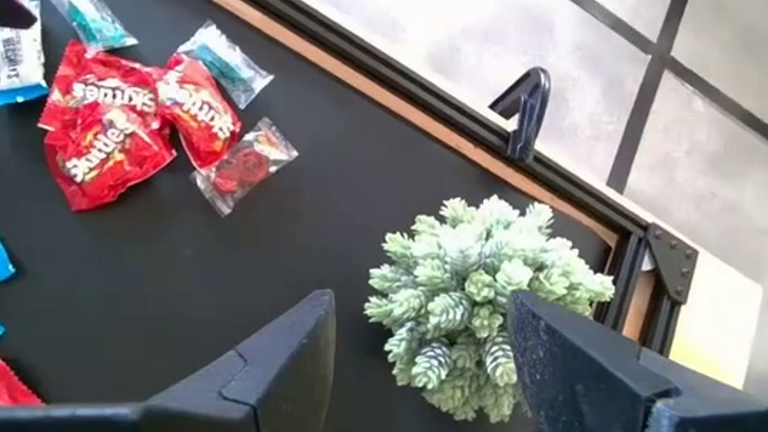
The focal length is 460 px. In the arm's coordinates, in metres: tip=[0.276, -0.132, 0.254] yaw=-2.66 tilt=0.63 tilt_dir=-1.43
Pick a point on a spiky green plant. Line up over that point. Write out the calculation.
Spiky green plant: pixel (481, 303)
Going straight down, the gripper lands at: (319, 328)
Offset right in the picture ~ 0.082 m
Offset up in the picture ~ 0.012 m
Picture right, in the arm's axes = (cos(yaw), sin(yaw)) = (cos(-2.66), sin(-2.66)) = (-0.886, -0.463)
Picture up, in the arm's axes = (-sin(yaw), cos(yaw)) = (0.463, -0.886)
Move = offset right * picture right + offset up * picture up = 0.082 * (-0.886, -0.463) + 0.012 * (0.463, -0.886) = (-0.067, -0.049) m
Goal = tip + move = (0.276, -0.132) + (-0.067, -0.049) = (0.209, -0.181) m
Distance to move = sqrt((-0.067)**2 + (-0.049)**2) = 0.083 m
Lined up already (within 0.02 m)? 0.083 >= 0.02, so no
